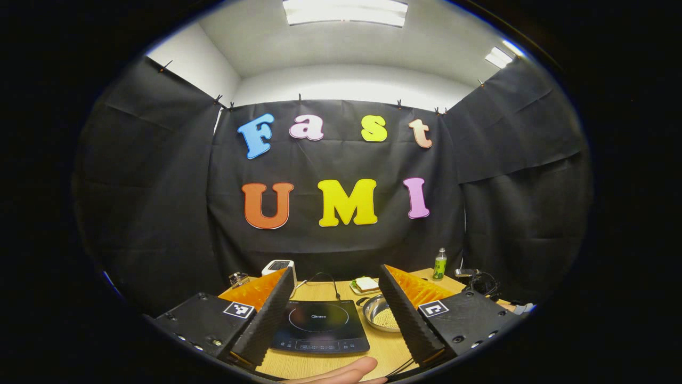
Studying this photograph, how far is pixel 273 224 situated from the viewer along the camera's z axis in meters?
0.882

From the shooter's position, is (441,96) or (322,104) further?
(441,96)

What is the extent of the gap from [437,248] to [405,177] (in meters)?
0.567

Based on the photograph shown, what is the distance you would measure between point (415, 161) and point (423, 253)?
0.683 m

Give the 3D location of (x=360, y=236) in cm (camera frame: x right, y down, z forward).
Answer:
(12.1, 27.4, 92.9)

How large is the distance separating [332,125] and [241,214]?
2.800ft

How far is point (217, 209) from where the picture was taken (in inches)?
32.31

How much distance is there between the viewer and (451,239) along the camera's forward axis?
926mm

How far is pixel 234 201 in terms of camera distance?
2.825 feet

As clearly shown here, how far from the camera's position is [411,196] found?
0.986 metres

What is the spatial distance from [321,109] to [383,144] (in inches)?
20.49

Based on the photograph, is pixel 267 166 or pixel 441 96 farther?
pixel 441 96

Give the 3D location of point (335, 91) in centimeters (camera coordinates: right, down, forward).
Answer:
(-4.9, -133.9, 163.6)

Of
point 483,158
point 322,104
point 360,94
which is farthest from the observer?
point 360,94

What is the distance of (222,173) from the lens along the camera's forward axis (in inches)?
34.17

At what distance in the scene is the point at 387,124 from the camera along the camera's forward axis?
1099 mm

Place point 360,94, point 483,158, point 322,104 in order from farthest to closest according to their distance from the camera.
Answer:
point 360,94, point 322,104, point 483,158

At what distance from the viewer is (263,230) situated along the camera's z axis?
866mm

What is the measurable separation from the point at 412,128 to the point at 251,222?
130.6cm

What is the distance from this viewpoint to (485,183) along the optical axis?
32.12 inches

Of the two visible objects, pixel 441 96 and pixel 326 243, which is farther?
pixel 441 96

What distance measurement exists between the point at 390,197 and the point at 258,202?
0.775 m

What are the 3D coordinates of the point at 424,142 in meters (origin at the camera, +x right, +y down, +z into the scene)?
(0.627, -0.430, 1.099)
